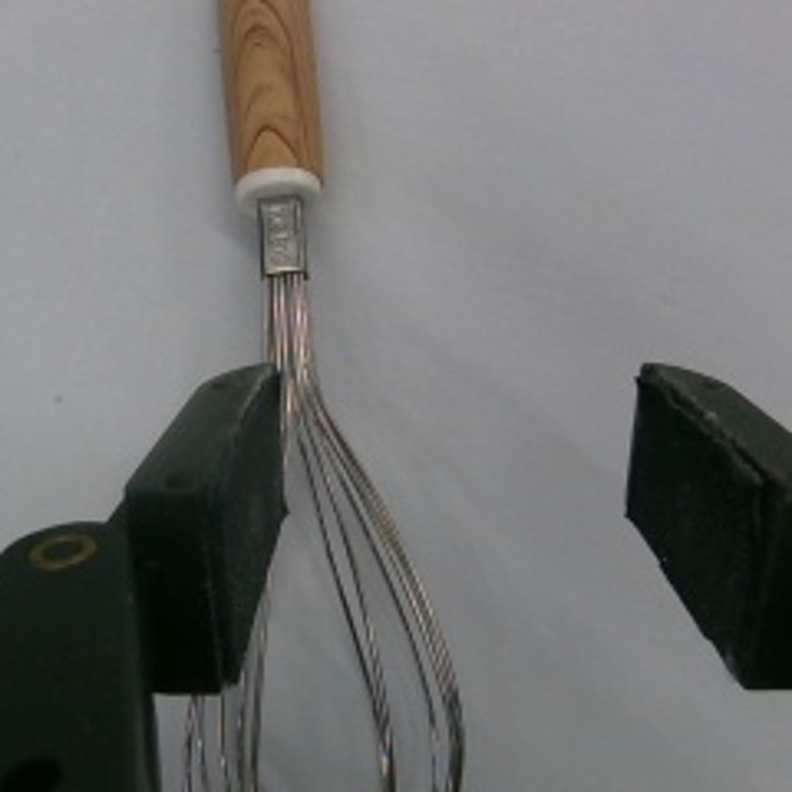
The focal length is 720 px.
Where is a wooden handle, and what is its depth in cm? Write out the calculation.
Position in the image: (275, 34)
Edge pixels: (225, 94), (314, 87)
Span in pixels = √((314 − 225)² + (94 − 87)²) = 89 px
True span ≈ 2.1 cm
Depth = focal length × true span ÷ span in pixels = 720 × 2.1 ÷ 89 = 17.0 cm
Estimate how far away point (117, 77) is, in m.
0.18
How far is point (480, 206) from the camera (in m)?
0.19
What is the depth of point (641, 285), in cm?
18.6
